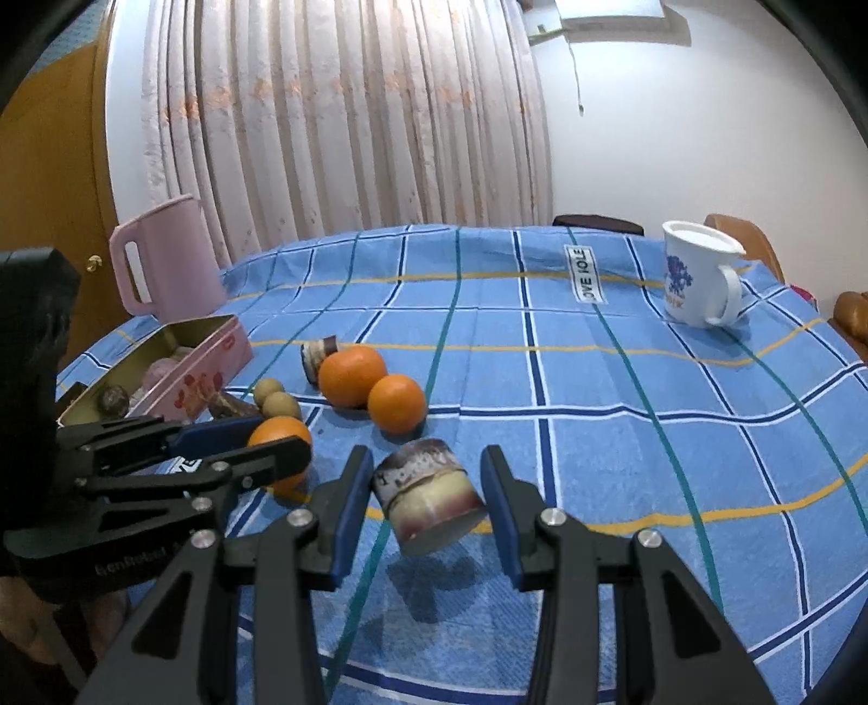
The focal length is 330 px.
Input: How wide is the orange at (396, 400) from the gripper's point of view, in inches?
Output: Around 1.3in.
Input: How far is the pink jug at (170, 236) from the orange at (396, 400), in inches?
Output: Around 19.4in.
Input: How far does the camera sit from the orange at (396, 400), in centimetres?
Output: Around 18.7cm.
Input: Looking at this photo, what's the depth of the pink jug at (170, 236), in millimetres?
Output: Around 382mm.
